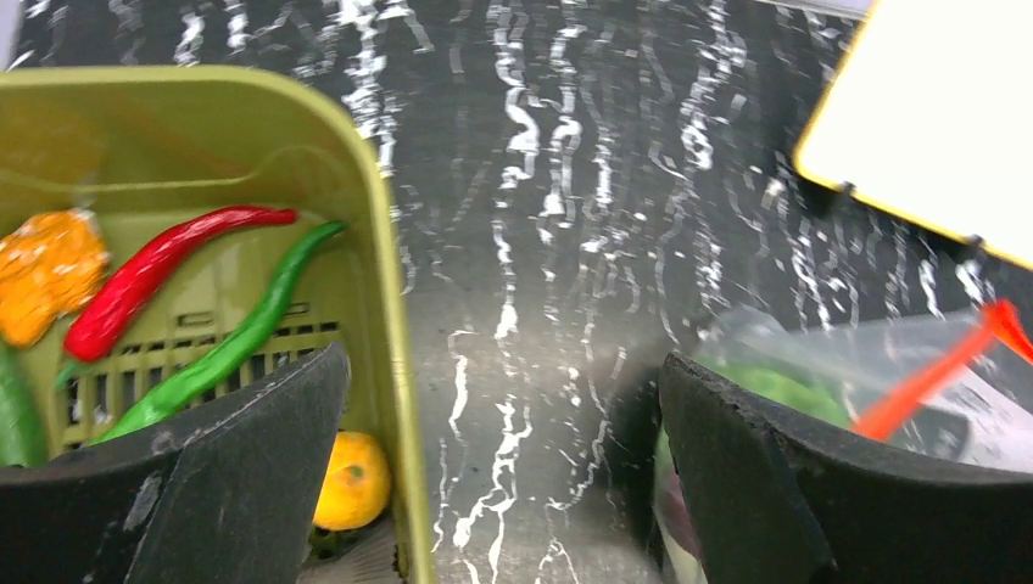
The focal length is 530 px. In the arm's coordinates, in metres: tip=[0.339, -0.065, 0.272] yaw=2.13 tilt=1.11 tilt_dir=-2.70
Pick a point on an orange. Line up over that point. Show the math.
Orange: at (356, 483)
Spot straight below the gripper: (430, 394)
Gap right in the picture: about -0.048 m
Gap up in the picture: about -0.054 m
Picture right, in the arm's axes = (cos(yaw), sin(yaw)) = (cos(2.13), sin(2.13)) = (-0.531, 0.848)
Picture up, in the arm's axes = (-sin(yaw), cos(yaw)) = (-0.848, -0.531)
Move = gap right * picture right + gap up * picture up = -0.048 * (-0.531, 0.848) + (-0.054) * (-0.848, -0.531) = (0.071, -0.012) m
Target = tip + move = (0.339, -0.065) + (0.071, -0.012) = (0.410, -0.077) m
Distance to move = sqrt(0.071^2 + (-0.012)^2) = 0.072 m
Lined up before moving (within 0.02 m)? 0.072 >= 0.02, so no
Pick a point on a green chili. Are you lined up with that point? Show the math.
Green chili: at (210, 370)
Spot straight below the gripper: (430, 394)
Gap right in the picture: about -0.141 m
Gap up in the picture: about 0.013 m
Picture right, in the arm's axes = (cos(yaw), sin(yaw)) = (cos(2.13), sin(2.13)) = (-0.531, 0.848)
Picture up, in the arm's axes = (-sin(yaw), cos(yaw)) = (-0.848, -0.531)
Move = gap right * picture right + gap up * picture up = -0.141 * (-0.531, 0.848) + 0.013 * (-0.848, -0.531) = (0.064, -0.126) m
Target = tip + move = (0.339, -0.065) + (0.064, -0.126) = (0.403, -0.191) m
Distance to move = sqrt(0.064^2 + (-0.126)^2) = 0.141 m
Lined up (within 0.02 m)? 0.141 >= 0.02, so no
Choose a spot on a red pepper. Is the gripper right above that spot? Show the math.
Red pepper: at (101, 323)
Spot straight below the gripper: (430, 394)
Gap right in the picture: about -0.204 m
Gap up in the picture: about 0.039 m
Picture right, in the arm's axes = (cos(yaw), sin(yaw)) = (cos(2.13), sin(2.13)) = (-0.531, 0.848)
Picture up, in the arm's axes = (-sin(yaw), cos(yaw)) = (-0.848, -0.531)
Move = gap right * picture right + gap up * picture up = -0.204 * (-0.531, 0.848) + 0.039 * (-0.848, -0.531) = (0.075, -0.194) m
Target = tip + move = (0.339, -0.065) + (0.075, -0.194) = (0.414, -0.259) m
Distance to move = sqrt(0.075^2 + (-0.194)^2) = 0.208 m
Lined up (within 0.02 m)? 0.208 >= 0.02, so no
